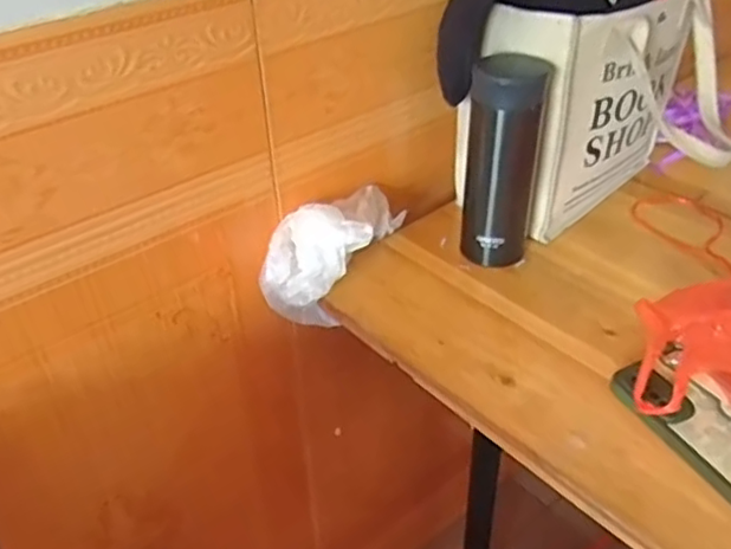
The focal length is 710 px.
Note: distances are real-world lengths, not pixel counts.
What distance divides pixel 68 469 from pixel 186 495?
16.4cm

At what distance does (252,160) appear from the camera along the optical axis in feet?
2.08

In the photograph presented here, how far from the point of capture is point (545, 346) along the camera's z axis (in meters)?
0.61

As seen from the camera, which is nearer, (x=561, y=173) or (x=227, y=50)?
(x=227, y=50)

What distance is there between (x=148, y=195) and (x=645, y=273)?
1.513ft

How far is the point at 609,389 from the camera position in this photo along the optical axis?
1.833 ft

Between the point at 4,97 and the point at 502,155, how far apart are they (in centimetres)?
39.8

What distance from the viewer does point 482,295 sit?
666 millimetres

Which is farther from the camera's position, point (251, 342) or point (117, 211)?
point (251, 342)

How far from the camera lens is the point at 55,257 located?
55.3 centimetres

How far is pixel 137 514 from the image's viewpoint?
2.447 ft

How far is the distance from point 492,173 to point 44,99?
374 mm

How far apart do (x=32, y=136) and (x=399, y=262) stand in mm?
351

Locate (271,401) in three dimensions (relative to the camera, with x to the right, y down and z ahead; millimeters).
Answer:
(-105, 142, 793)

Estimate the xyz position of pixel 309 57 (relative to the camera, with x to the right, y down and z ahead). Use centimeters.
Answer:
(-4.9, -19.0, 62.3)

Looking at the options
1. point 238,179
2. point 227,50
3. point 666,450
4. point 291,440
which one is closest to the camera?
point 666,450

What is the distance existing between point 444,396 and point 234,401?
0.27 m

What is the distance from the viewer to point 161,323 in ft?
2.12

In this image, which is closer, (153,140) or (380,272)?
(153,140)

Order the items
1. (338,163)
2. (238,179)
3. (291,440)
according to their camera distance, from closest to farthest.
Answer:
(238,179) → (338,163) → (291,440)

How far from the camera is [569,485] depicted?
49.7 cm

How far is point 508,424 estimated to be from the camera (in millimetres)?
539

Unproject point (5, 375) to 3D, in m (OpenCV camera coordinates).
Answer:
(-0.286, 0.080, 0.566)
